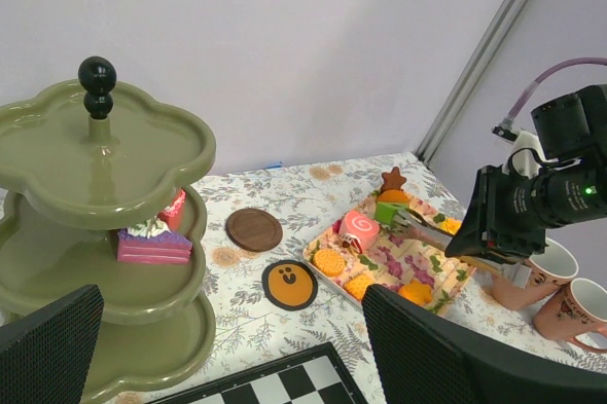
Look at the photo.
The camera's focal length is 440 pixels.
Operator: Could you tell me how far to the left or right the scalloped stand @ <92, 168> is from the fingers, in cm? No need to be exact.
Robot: Maybe 12 centimetres to the left.
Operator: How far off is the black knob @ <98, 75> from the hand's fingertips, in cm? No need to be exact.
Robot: My estimate: 26 centimetres.
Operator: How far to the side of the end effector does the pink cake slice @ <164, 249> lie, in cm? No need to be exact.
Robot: Best guess: 7 centimetres to the left.
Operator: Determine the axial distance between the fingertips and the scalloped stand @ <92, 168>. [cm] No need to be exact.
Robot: 19 centimetres in the pointing direction.
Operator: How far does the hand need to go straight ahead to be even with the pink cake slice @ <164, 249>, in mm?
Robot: 187 millimetres more.
